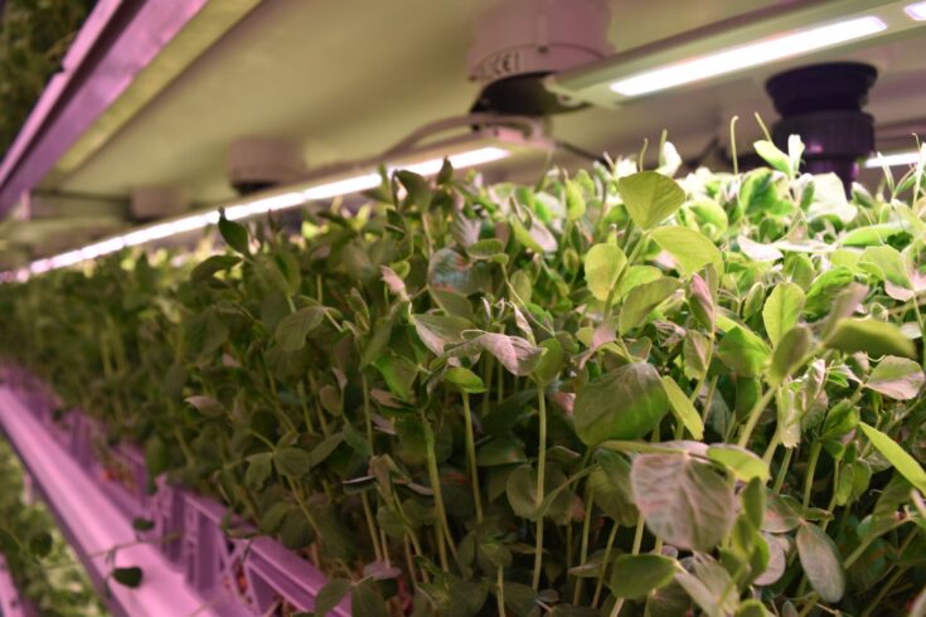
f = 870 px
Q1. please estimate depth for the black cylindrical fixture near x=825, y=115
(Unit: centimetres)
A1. Maybe 54.0 centimetres.

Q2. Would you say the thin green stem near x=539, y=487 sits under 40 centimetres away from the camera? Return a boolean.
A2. True

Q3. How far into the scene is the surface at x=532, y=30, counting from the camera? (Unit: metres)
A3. Around 0.695 metres.

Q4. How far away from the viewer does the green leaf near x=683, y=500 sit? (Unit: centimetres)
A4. It's about 24.4 centimetres away.

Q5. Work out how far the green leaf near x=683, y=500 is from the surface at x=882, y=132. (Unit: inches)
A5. Roughly 14.9 inches in a straight line.

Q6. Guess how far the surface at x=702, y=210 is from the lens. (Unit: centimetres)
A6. It's roughly 39.4 centimetres from the lens.

